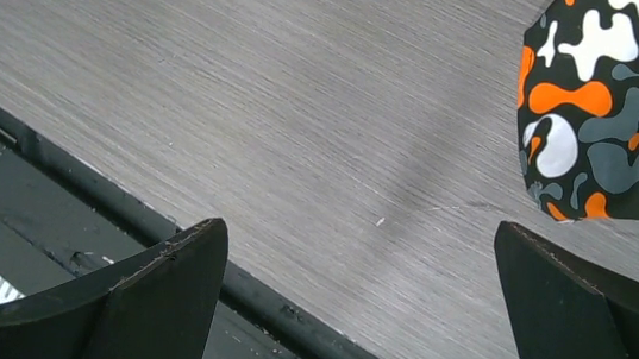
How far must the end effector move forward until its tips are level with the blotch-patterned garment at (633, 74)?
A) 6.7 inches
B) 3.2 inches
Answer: A)
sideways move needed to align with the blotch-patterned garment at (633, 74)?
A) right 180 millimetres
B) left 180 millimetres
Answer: A)
